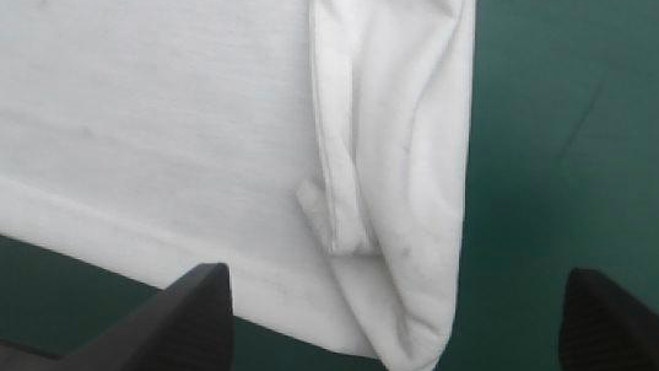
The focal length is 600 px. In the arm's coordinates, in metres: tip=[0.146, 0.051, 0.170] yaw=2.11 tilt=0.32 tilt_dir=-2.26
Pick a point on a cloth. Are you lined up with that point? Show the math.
Cloth: at (189, 27)
Where the gripper would land: (419, 238)
Error right in the picture ~ -0.086 m
Error up in the picture ~ 0.069 m
Picture right, in the arm's axes = (cos(yaw), sin(yaw)) = (cos(2.11), sin(2.11)) = (-0.513, 0.858)
Picture up, in the arm's axes = (-sin(yaw), cos(yaw)) = (-0.858, -0.513)
Move = error right * picture right + error up * picture up = -0.086 * (-0.513, 0.858) + 0.069 * (-0.858, -0.513) = (-0.015, -0.109) m
Target = tip + move = (0.146, 0.051) + (-0.015, -0.109) = (0.131, -0.058) m
Distance to move = sqrt((-0.015)**2 + (-0.109)**2) = 0.110 m
Lined up (within 0.02 m)? 0.110 >= 0.02, so no
